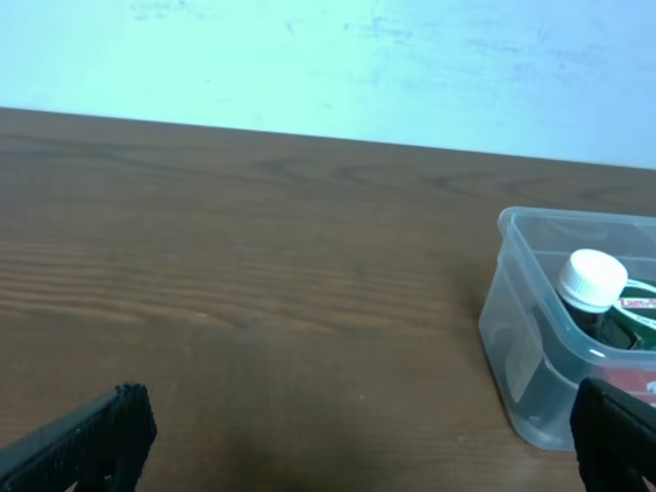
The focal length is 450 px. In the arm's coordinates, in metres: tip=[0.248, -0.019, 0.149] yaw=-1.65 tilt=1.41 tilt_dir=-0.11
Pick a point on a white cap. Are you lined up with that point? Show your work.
White cap: pixel (592, 279)
Going straight down, the gripper lands: below the picture
Error right in the picture: about 0.132 m
Error up in the picture: about 0.117 m
Picture right, in the arm's axes = (cos(yaw), sin(yaw)) = (cos(-1.65), sin(-1.65)) = (-0.079, -0.997)
Picture up, in the arm's axes = (-sin(yaw), cos(yaw)) = (0.997, -0.079)
Move = error right * picture right + error up * picture up = 0.132 * (-0.079, -0.997) + 0.117 * (0.997, -0.079) = (0.106, -0.141) m
Target = tip + move = (0.248, -0.019) + (0.106, -0.141) = (0.354, -0.160) m
Length of the move = sqrt(0.106^2 + (-0.141)^2) = 0.176 m
Lined up (within 0.02 m)? 0.176 >= 0.02, so no
